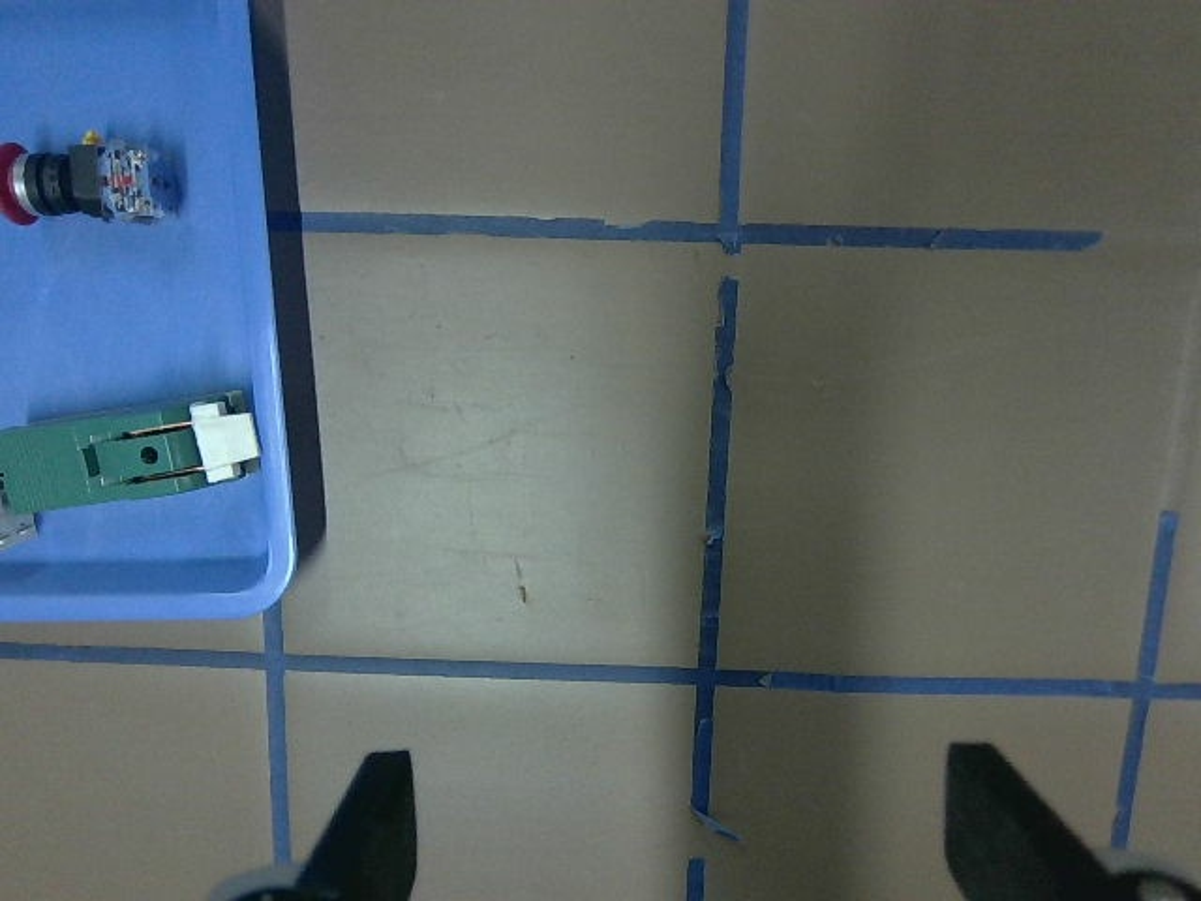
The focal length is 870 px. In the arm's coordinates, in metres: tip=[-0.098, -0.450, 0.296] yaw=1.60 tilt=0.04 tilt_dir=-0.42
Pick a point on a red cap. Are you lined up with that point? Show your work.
Red cap: pixel (10, 151)
Spot straight below the gripper: (642, 478)
Error right in the image ~ -0.298 m
Error up in the image ~ 0.170 m
Image right, in the arm's axes = (cos(yaw), sin(yaw)) = (cos(1.60), sin(1.60)) = (-0.029, 1.000)
Image up, in the arm's axes = (-sin(yaw), cos(yaw)) = (-1.000, -0.029)
Move = error right * image right + error up * image up = -0.298 * (-0.029, 1.000) + 0.170 * (-1.000, -0.029) = (-0.161, -0.303) m
Goal = tip + move = (-0.098, -0.450) + (-0.161, -0.303) = (-0.259, -0.753) m
Distance to move = sqrt((-0.161)**2 + (-0.303)**2) = 0.343 m
Lined up (within 0.02 m)? 0.343 >= 0.02, so no
